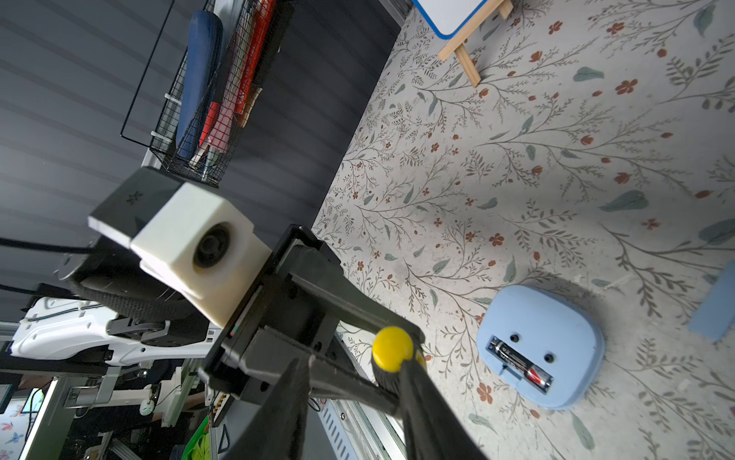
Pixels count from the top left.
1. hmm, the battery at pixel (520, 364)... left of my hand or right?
Right.
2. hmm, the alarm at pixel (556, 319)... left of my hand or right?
Right.
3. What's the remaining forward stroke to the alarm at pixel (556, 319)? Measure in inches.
4.5 inches.
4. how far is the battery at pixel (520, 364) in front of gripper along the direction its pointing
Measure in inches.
4.2 inches.
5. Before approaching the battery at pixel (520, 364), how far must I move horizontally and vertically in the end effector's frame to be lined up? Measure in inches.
6.2 inches right, 5.4 inches down.
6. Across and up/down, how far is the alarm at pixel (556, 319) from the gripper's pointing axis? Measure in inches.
7.2 inches right, 3.5 inches down.
